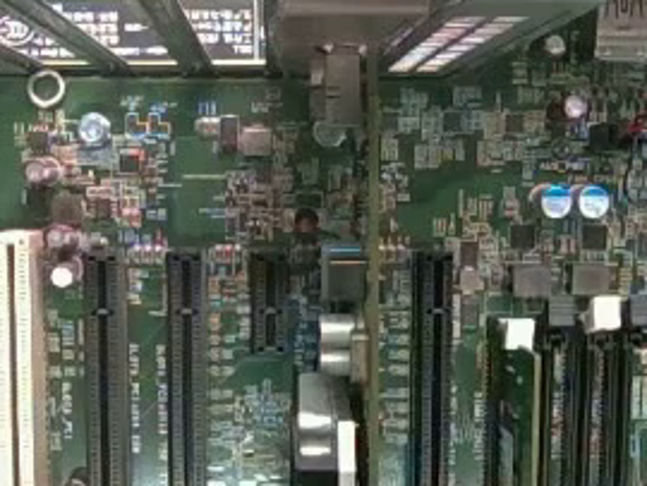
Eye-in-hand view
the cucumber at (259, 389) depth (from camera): Cucumber not found
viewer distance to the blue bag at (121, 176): Can't see any blue bag
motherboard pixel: (224, 391)
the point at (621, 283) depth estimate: 24 cm
